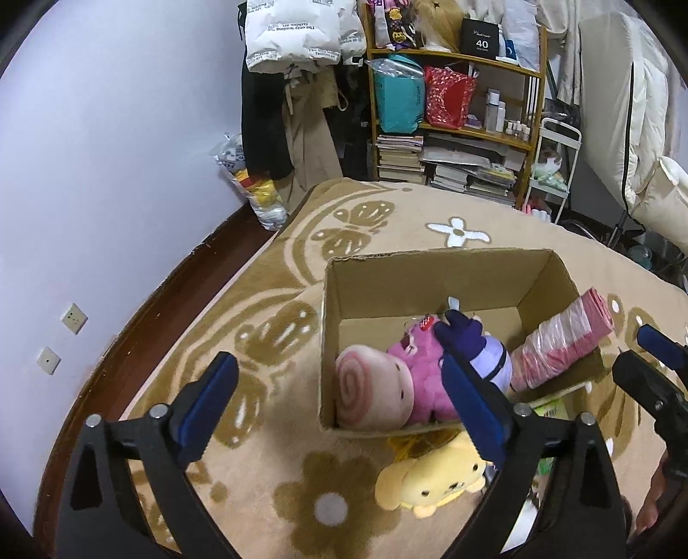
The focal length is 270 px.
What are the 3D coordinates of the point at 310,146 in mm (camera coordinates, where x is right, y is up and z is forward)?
(-125, 555, 995)

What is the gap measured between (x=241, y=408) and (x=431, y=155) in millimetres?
1110

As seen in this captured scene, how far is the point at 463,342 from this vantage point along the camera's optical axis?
0.21 metres

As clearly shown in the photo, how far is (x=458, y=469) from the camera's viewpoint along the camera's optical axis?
0.16 meters

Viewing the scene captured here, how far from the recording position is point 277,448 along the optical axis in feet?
0.74

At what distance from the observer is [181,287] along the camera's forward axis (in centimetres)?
100.8

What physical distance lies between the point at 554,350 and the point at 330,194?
51.9cm

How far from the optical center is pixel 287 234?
0.49 metres

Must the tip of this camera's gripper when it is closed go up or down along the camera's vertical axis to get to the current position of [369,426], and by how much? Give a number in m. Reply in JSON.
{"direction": "down", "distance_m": 0.080}

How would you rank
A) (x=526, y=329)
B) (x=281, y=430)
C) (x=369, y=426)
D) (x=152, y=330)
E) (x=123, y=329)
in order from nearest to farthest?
1. (x=369, y=426)
2. (x=281, y=430)
3. (x=526, y=329)
4. (x=123, y=329)
5. (x=152, y=330)

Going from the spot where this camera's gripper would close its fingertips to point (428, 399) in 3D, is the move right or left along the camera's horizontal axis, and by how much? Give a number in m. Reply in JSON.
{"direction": "right", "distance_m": 0.079}

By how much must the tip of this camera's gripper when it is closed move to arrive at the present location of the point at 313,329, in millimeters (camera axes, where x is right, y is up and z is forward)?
(-32, -24, 189)

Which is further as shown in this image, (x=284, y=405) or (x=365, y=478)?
(x=284, y=405)

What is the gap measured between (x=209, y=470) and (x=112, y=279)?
2.873ft

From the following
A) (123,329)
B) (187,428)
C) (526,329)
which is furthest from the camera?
(123,329)

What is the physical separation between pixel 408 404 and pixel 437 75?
41.72 inches

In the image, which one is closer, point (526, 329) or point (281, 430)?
point (281, 430)

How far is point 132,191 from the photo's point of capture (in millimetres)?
689

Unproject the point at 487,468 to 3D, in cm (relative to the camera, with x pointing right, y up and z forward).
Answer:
(13.9, -17.7, 17.4)

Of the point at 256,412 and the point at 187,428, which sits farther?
the point at 256,412

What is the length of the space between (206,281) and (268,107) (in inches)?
30.48

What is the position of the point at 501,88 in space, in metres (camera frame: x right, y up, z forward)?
(0.717, 0.859, 0.780)

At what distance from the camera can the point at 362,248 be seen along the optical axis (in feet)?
1.35

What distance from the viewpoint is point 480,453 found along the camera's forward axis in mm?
65

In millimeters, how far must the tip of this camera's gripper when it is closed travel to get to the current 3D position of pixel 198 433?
80

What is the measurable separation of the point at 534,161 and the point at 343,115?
84.1cm

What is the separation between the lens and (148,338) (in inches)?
34.34
